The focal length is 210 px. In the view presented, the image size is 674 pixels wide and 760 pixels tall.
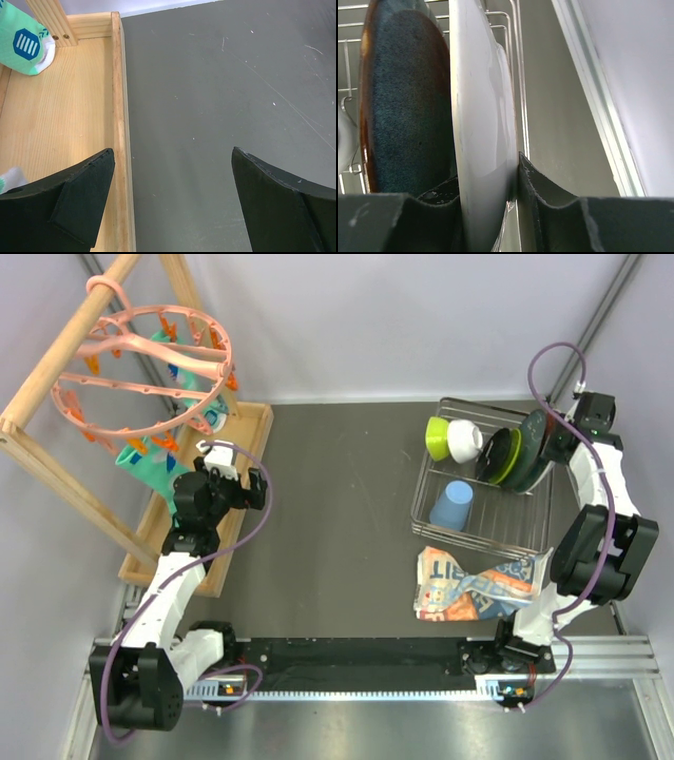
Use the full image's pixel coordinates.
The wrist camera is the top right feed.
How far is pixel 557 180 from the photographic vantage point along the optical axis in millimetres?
288

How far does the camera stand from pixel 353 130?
209 mm

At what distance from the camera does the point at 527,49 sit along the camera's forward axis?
10.73 inches

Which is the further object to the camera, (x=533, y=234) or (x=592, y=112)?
(x=592, y=112)

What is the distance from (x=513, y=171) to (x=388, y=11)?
0.327ft

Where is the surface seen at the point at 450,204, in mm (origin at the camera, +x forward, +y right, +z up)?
(61, -17, -23)

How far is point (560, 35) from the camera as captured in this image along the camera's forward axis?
270 mm

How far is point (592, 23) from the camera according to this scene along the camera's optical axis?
289 millimetres

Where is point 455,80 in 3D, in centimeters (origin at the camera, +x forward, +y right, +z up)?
(7.5, -1.8, 1.7)

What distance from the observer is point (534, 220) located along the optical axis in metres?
0.06

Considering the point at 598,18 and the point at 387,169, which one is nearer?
the point at 387,169

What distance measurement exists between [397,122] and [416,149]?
0.02m

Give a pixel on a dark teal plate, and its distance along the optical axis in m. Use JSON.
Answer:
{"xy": [406, 105], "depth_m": 0.093}

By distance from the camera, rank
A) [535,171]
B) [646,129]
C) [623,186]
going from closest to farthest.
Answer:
[535,171], [646,129], [623,186]

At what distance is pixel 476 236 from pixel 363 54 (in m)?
0.08

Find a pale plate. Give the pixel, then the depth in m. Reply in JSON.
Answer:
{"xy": [479, 105], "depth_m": 0.084}

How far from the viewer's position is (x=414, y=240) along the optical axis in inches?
1.44

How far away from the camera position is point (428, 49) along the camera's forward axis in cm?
11.8

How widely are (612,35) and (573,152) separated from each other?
160 mm
